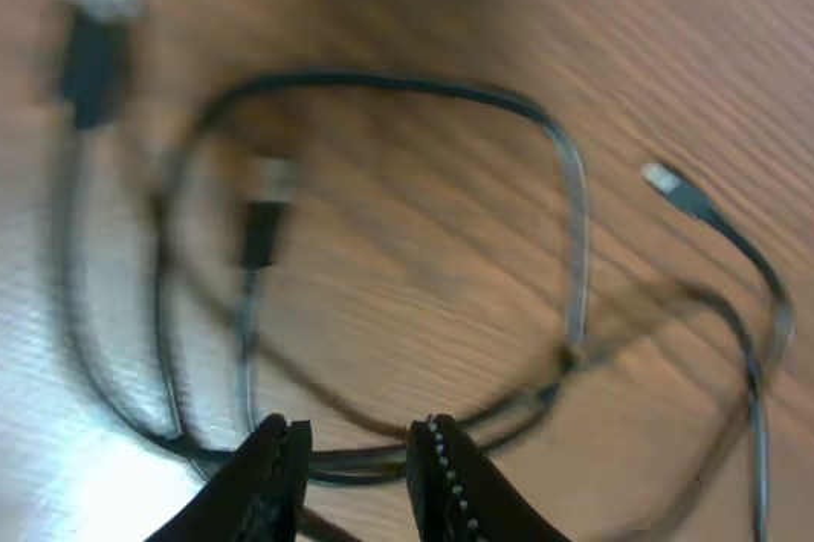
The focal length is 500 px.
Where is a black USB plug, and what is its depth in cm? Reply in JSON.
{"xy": [268, 206], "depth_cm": 15.4}
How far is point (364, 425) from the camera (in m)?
0.179
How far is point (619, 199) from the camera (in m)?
0.191
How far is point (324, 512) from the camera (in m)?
0.182
